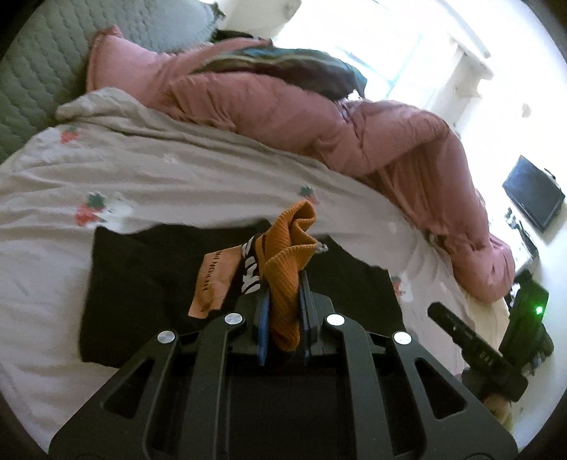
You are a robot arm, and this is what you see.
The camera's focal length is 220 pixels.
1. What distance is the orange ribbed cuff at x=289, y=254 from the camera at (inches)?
Approximately 4.4 inches.
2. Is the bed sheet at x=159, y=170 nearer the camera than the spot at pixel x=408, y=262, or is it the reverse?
The bed sheet at x=159, y=170 sits closer.
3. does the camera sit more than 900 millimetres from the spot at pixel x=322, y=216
No.
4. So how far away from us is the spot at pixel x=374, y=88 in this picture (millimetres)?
Approximately 2631 millimetres.
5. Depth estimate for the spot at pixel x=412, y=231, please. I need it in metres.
It's 0.637 metres away.
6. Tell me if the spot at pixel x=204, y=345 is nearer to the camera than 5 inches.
Yes.
